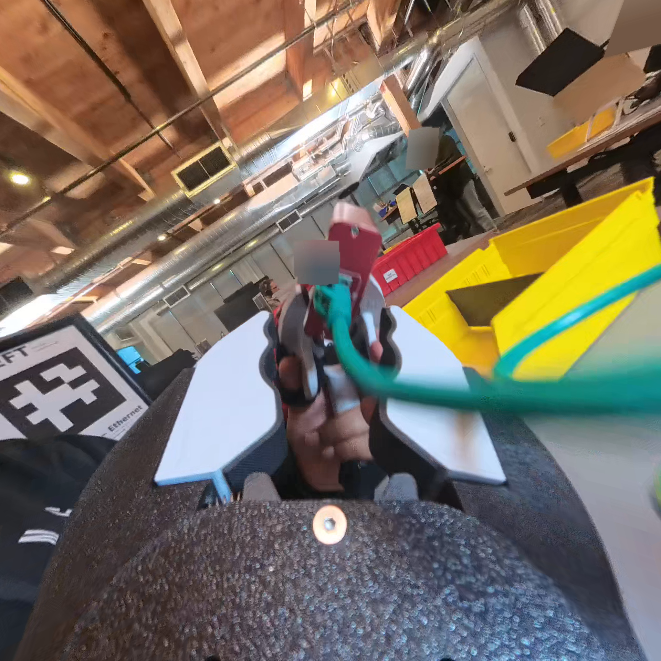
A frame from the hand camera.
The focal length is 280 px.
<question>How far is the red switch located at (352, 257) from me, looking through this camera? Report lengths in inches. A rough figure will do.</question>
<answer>It's roughly 5 inches from the lens.</answer>
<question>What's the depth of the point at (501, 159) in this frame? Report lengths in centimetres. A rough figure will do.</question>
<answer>473 centimetres from the camera.</answer>
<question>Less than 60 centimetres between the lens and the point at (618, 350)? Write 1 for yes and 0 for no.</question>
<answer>1</answer>
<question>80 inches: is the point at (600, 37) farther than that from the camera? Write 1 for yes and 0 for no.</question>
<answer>1</answer>
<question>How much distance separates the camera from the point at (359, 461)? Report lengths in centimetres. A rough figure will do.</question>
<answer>19 centimetres or so.</answer>
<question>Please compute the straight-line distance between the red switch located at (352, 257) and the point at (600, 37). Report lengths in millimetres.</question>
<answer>Straight line: 5614 millimetres.</answer>
